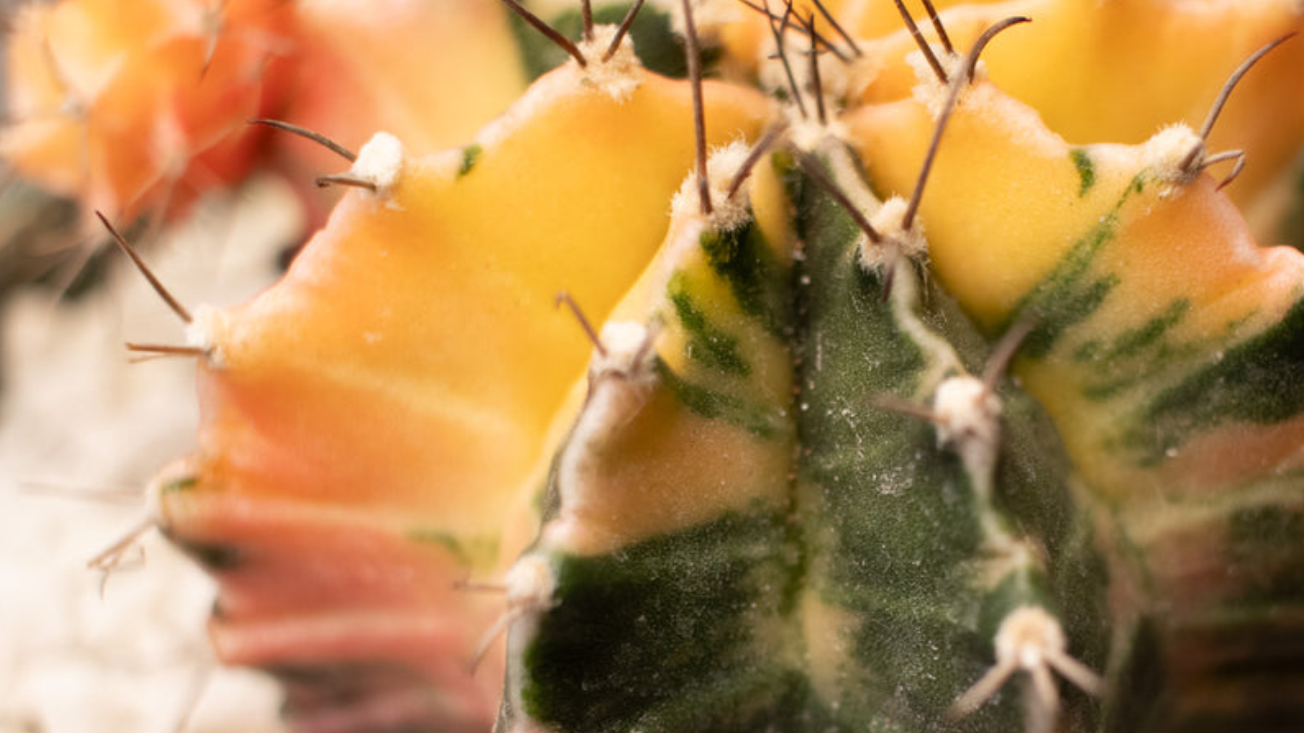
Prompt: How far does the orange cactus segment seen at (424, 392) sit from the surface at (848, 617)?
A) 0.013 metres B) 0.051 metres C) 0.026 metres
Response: C

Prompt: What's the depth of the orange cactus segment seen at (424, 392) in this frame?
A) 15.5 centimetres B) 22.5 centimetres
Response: A

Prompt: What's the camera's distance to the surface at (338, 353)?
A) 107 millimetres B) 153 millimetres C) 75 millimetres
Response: B

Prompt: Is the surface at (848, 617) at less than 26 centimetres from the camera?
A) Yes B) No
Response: A

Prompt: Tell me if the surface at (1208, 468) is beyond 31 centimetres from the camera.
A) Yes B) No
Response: B

